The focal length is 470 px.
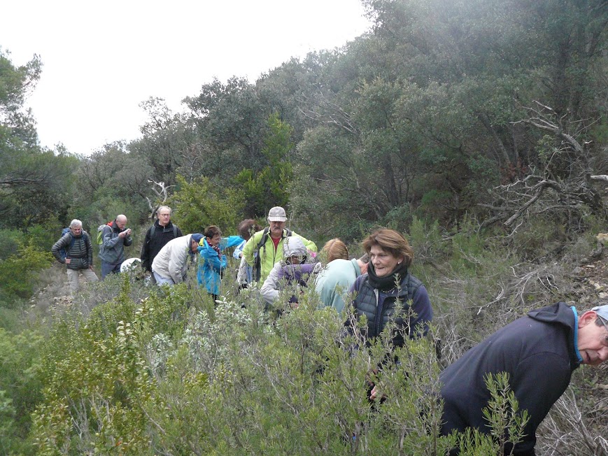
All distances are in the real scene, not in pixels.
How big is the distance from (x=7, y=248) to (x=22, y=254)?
0.85 metres

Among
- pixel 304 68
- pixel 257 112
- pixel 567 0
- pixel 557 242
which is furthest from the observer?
pixel 304 68

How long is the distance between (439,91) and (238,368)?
24.6 feet

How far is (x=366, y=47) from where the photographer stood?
11514 millimetres

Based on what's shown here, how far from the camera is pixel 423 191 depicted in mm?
9670

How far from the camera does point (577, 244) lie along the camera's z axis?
551 centimetres

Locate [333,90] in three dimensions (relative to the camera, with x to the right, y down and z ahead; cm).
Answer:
(89, -418, 1437)

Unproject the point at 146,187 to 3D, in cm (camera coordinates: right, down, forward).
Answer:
(-712, -185, 2136)

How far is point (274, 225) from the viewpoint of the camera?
4.89 meters

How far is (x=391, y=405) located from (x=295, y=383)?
0.34 meters

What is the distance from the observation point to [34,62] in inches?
610

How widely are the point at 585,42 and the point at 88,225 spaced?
17444 millimetres

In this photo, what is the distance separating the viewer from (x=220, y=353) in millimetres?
2733

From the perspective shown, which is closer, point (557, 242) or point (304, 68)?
point (557, 242)

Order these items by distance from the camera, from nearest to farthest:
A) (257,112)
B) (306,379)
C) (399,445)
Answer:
(399,445)
(306,379)
(257,112)

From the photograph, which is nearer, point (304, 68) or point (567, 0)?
point (567, 0)

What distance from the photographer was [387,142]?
346 inches

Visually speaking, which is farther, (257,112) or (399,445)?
(257,112)

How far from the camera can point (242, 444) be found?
1.72 meters

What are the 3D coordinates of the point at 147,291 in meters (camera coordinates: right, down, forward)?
(-1.79, 0.72, 5.40)

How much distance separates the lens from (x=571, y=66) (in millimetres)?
8238

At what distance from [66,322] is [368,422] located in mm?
3905

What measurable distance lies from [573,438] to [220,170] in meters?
15.0
